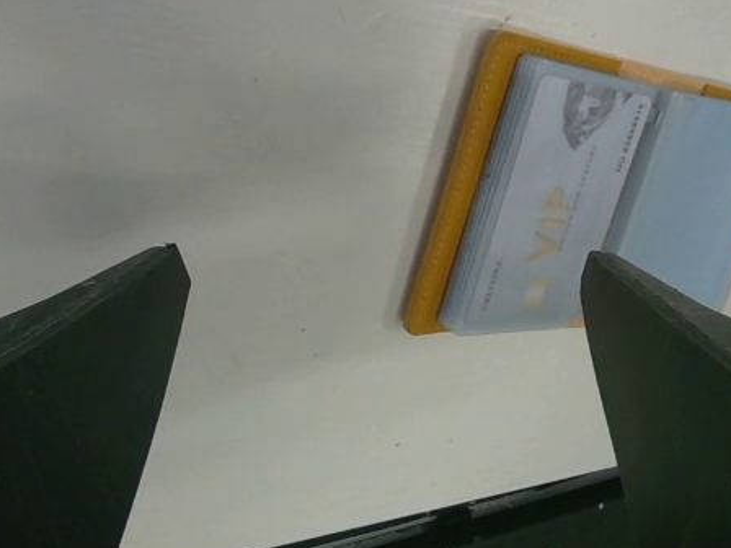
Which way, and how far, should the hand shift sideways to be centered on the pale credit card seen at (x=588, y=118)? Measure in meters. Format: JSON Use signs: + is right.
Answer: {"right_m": 0.062}
